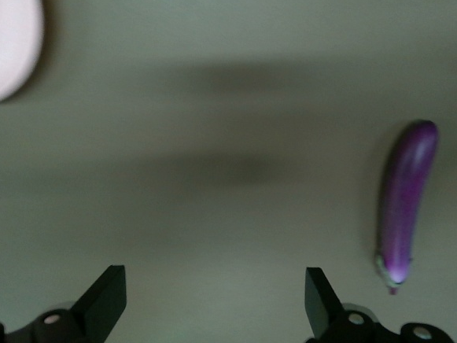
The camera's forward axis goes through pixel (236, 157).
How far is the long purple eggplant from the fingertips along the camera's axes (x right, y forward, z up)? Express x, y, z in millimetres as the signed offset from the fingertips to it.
(196, 154, 65)
